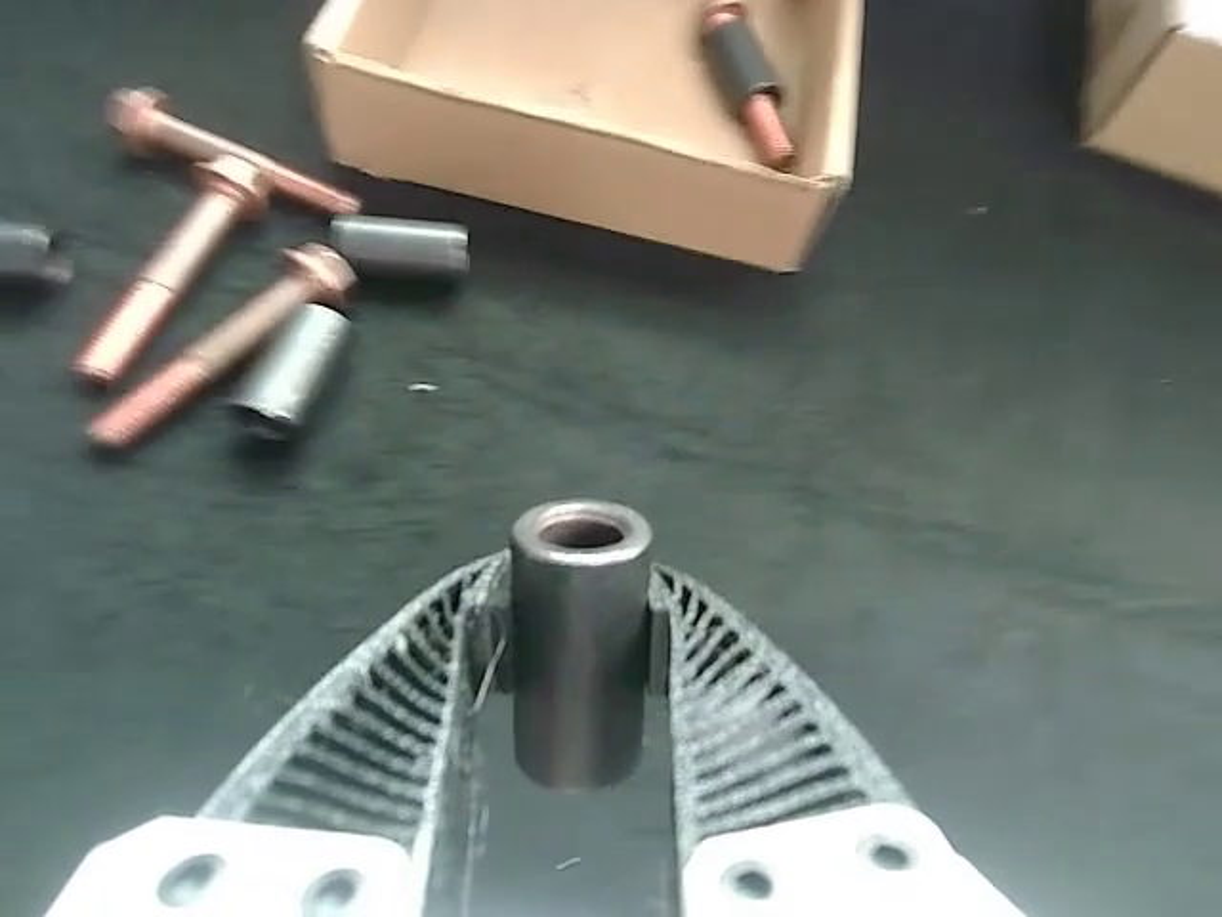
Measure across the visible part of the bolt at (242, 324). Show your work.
Actual span ≈ 8.0 cm
Endpoints: (88, 430), (340, 258)
Span in the image = √((340 − 88)² + (430 − 258)²) = 305 px
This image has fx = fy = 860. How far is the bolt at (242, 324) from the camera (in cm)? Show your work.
Distance = focal length × actual span ÷ span in the image = 860 × 8.0 ÷ 305 = 22.6 cm
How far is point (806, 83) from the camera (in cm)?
31.0
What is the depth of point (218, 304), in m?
0.251
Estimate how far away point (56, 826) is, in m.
0.184
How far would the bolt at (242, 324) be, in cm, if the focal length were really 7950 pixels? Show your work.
Distance = focal length × actual span ÷ span in the image = 7950 × 8.0 ÷ 305 = 208.5 cm
